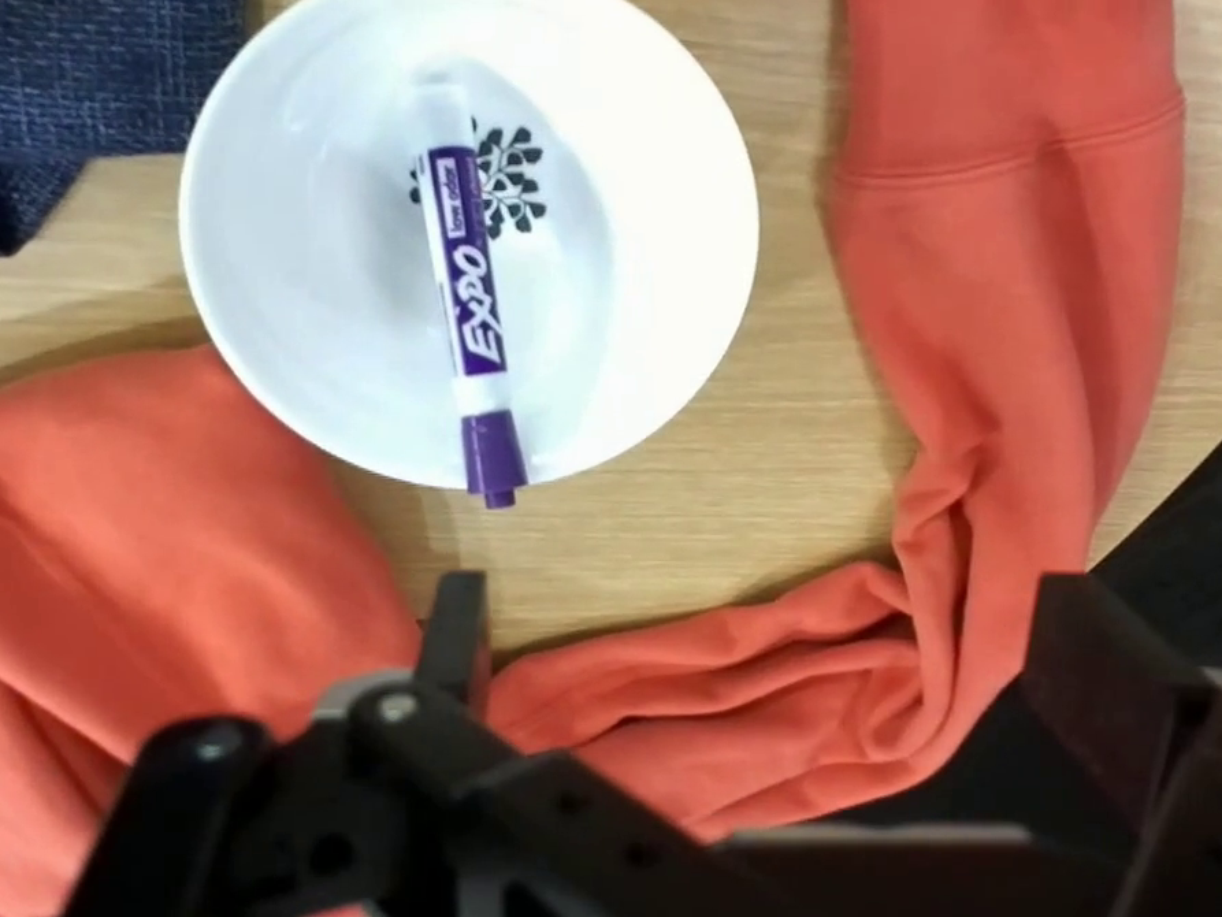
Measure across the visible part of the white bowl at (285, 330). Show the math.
Real span ≈ 15.1 cm
Edge pixels: (182, 253), (757, 253)
Span in the image = 757 - 182 = 575 px
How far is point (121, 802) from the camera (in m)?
0.098
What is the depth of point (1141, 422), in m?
0.365
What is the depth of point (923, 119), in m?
0.294
